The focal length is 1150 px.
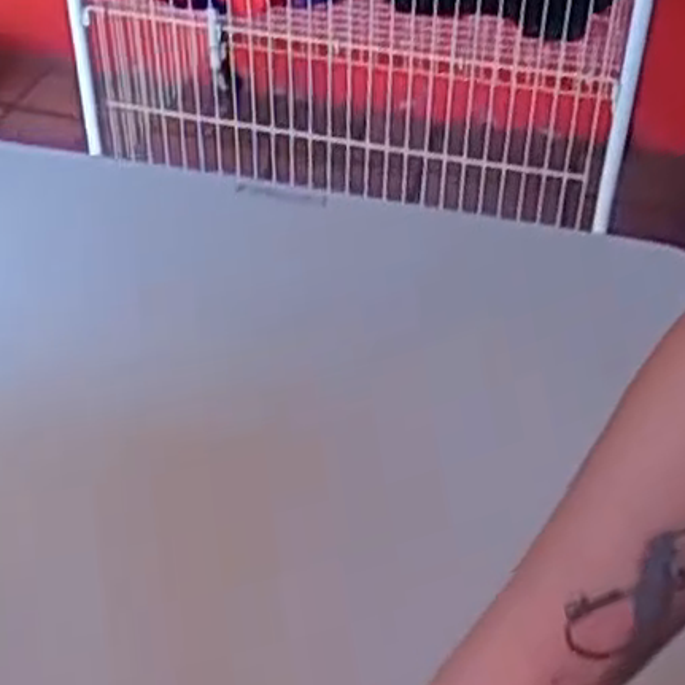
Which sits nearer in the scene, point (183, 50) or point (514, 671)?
point (514, 671)

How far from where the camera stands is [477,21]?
1.70m

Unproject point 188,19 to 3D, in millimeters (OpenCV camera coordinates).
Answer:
(-244, -512, 1825)

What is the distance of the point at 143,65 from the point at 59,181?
1.09 meters

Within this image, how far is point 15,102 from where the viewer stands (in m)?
2.45

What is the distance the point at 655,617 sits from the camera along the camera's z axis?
17.39 inches

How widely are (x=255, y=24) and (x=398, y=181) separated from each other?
335mm

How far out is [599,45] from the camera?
5.402ft

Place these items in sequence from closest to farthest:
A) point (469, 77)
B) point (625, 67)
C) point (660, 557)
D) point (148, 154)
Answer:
point (660, 557) < point (625, 67) < point (469, 77) < point (148, 154)

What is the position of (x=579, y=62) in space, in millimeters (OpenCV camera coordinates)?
(352, -416, 1697)

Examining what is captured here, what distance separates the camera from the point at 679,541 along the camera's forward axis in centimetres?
43.6

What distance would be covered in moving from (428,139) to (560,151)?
0.21 meters

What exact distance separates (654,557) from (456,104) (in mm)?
1466

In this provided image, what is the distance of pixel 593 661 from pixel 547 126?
146.0 centimetres

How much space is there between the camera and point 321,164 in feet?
6.08

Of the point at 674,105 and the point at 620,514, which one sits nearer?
the point at 620,514

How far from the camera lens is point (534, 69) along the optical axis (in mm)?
1724

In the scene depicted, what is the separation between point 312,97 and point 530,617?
1.65m

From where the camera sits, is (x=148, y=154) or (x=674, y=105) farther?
(x=148, y=154)

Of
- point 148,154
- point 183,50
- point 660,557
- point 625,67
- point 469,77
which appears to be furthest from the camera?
point 148,154

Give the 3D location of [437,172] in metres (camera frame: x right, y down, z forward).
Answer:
(0.151, -0.269, 1.815)

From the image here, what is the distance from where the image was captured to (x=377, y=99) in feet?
6.10

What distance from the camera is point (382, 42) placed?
1.79 m
